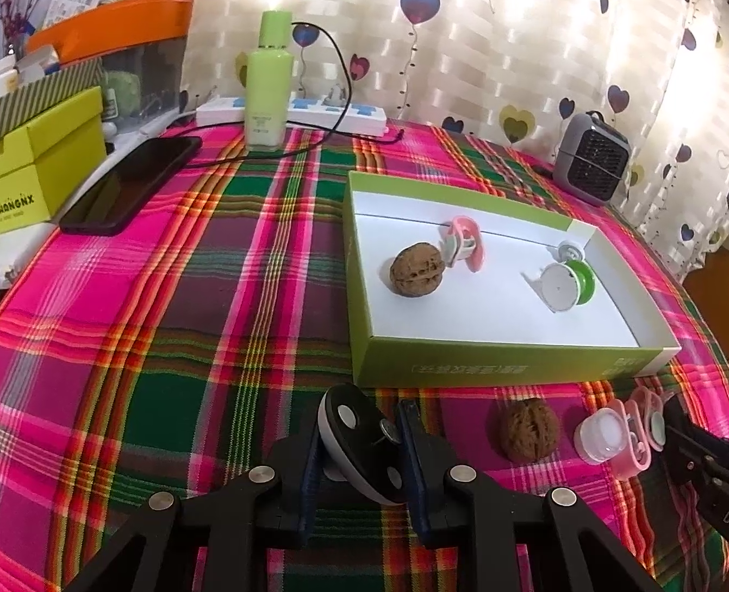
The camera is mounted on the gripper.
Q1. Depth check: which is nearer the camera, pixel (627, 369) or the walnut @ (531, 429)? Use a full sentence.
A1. Comparing how far pixel (627, 369) and the walnut @ (531, 429) are from the camera, the nearer is the walnut @ (531, 429).

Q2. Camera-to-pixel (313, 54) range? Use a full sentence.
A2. From the lens, pixel (313, 54) is about 45.6 centimeters away.

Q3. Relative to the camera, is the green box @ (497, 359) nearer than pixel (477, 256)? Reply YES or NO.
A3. YES

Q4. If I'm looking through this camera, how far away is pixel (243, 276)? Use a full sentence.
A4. From where the picture was taken, pixel (243, 276) is about 18.3 centimeters away.

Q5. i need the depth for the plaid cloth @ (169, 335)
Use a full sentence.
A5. The plaid cloth @ (169, 335) sits 14.5 centimeters from the camera.

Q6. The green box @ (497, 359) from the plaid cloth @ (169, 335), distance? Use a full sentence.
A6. The distance from the green box @ (497, 359) to the plaid cloth @ (169, 335) is 15.5 centimeters.

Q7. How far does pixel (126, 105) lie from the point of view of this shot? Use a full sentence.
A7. Measured from the camera, pixel (126, 105) is 33.4 centimeters away.

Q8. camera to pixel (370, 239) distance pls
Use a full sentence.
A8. The camera sees pixel (370, 239) at a depth of 22.4 centimeters.

